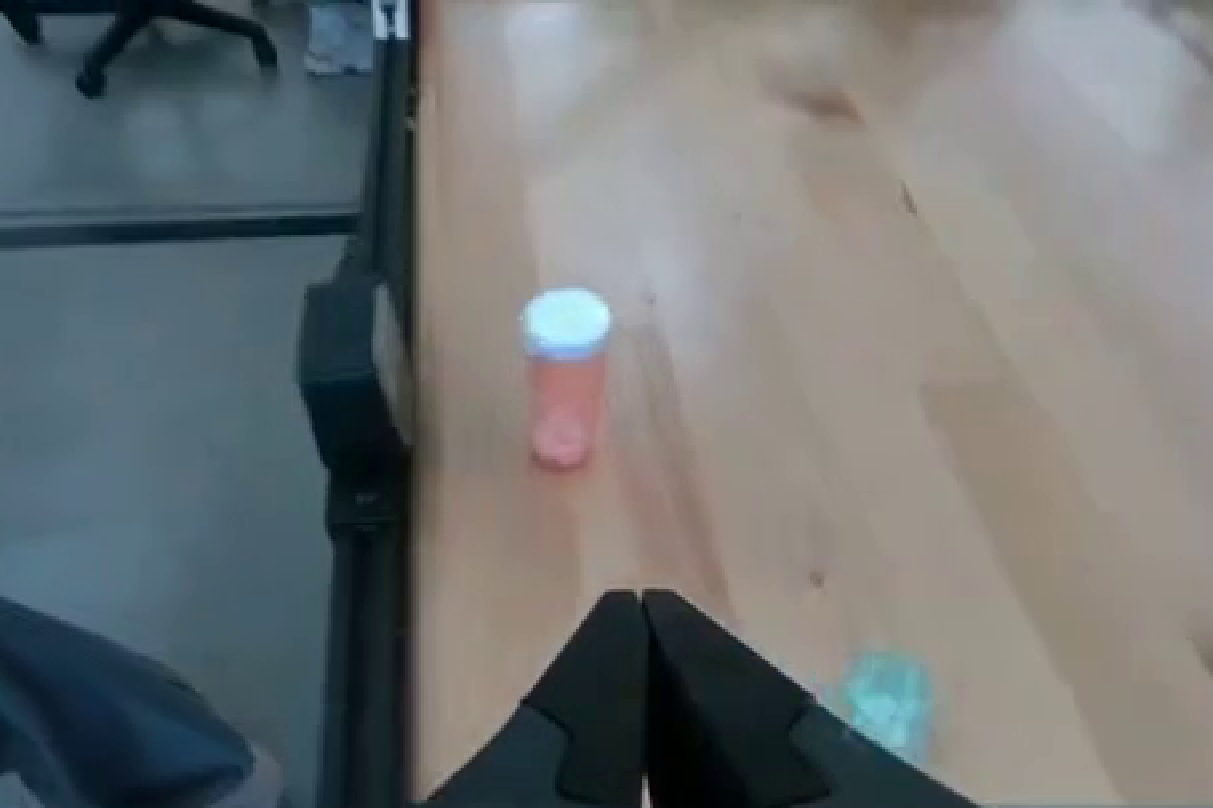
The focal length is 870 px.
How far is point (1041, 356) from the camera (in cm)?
34.7
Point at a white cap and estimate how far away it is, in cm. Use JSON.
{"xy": [566, 316], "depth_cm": 26.3}
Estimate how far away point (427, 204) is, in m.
0.409
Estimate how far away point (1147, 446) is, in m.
0.317
